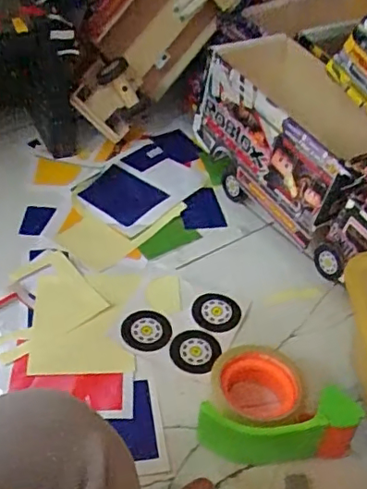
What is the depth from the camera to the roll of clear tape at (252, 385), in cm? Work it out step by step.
Opposite edges: (211, 386), (304, 386)
Real size across the line of sight ≈ 9.0 cm
Size in the image = 304 - 211 = 93 px
Focal length ≈ 550 px
Depth = focal length * real size / size in the image = 550 * 9.0 / 93 = 53.2 cm
